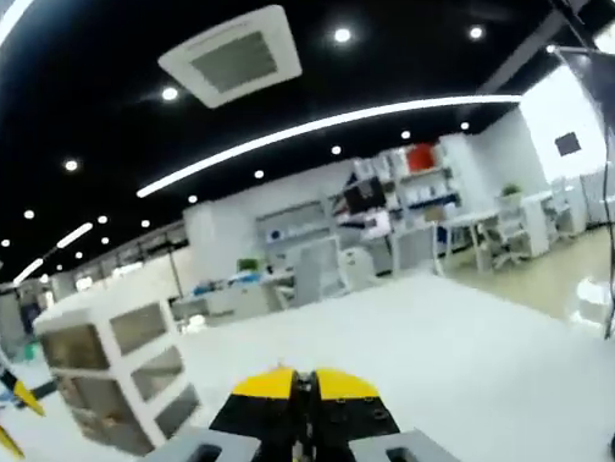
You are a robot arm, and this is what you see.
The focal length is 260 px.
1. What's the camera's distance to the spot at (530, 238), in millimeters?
2396 mm, roughly.
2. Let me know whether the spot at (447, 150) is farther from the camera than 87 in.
yes
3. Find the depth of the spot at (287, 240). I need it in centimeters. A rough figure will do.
The depth is 520 cm.
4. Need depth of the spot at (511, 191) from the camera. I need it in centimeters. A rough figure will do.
Looks like 275 cm.
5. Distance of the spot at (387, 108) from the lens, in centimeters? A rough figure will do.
Estimated at 335 cm.
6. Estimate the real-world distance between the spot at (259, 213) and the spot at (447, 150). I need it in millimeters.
Best guess: 4213 mm.
